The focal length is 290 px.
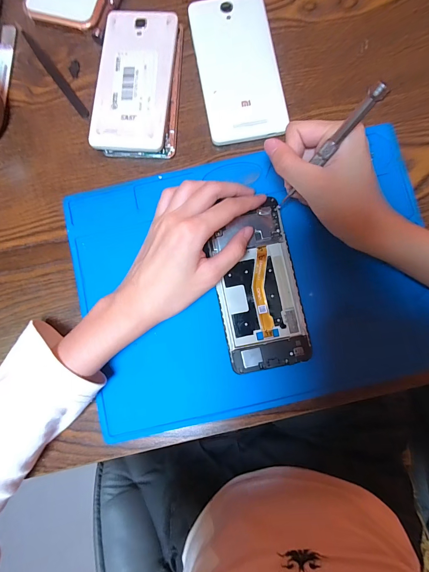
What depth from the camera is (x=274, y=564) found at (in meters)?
0.299

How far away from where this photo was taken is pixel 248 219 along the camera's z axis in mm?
262

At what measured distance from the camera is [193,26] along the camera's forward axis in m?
0.283

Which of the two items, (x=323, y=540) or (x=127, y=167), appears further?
(x=323, y=540)

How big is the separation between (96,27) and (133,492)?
61.4cm

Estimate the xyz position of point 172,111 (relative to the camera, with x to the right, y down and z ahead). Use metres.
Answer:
(-0.041, -0.170, 0.278)

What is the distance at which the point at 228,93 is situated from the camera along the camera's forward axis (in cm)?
27.4

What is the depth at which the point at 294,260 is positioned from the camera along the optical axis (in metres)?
0.263

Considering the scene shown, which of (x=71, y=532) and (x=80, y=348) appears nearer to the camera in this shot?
(x=80, y=348)

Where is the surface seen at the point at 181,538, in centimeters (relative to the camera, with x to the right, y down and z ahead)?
(-4.5, 34.1, 39.8)

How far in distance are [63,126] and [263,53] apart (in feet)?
0.692

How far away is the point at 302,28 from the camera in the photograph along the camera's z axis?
11.34 inches

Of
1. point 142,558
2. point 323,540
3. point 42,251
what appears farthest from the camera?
point 142,558

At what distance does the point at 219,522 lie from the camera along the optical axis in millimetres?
362

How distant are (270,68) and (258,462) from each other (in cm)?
47.1

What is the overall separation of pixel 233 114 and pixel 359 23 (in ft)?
0.541

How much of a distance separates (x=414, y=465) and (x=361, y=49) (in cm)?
64.8

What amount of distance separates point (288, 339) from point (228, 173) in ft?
0.538

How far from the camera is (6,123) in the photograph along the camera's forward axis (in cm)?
28.7

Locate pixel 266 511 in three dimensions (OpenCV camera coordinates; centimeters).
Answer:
(5.9, 25.7, 33.6)

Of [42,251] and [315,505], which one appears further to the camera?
[315,505]

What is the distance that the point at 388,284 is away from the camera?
0.259 m

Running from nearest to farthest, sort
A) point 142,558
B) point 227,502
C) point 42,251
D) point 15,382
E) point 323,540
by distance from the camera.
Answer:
point 15,382, point 42,251, point 323,540, point 227,502, point 142,558
